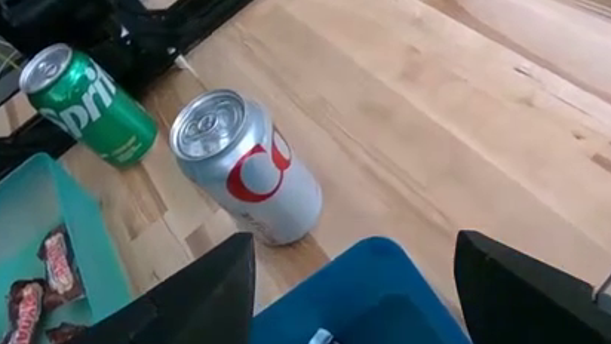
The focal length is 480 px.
Report the point-to-point distance between point <226, 163> and point <427, 123>. [inches]
7.0 inches
Say how far point <272, 14> is from point <119, 223>. [inches]
10.9 inches
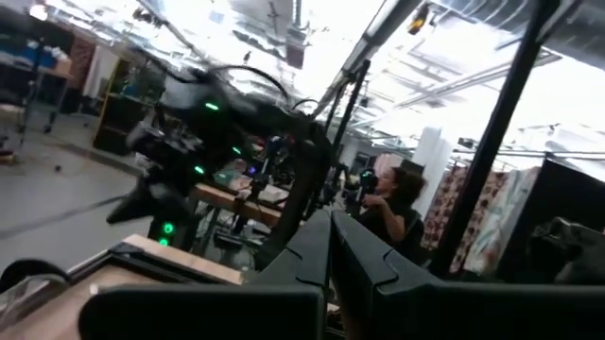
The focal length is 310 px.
Report the point-to-point distance between point <276, 195> and point <224, 30>. [inches]
154.4 inches
Say how far point <74, 24> is from point <371, 278>. [inches]
243.3 inches
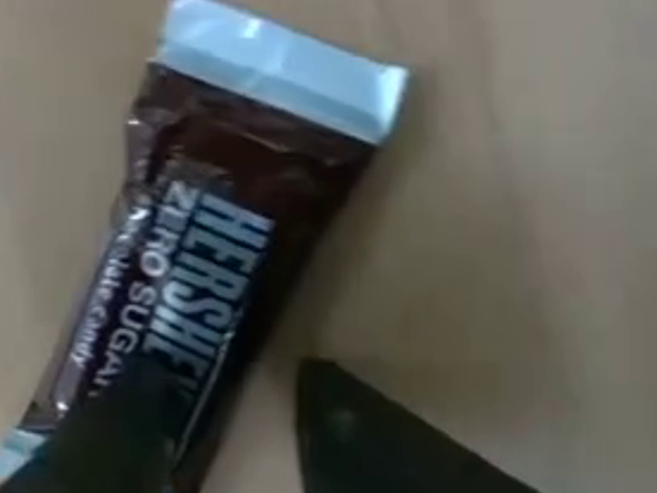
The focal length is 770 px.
Report the point-to-point distance between point <398, 282> and point <241, 356>. [inches]
0.8 inches
Say how far point <327, 125> is from point <429, 394>. [inches]
1.5 inches
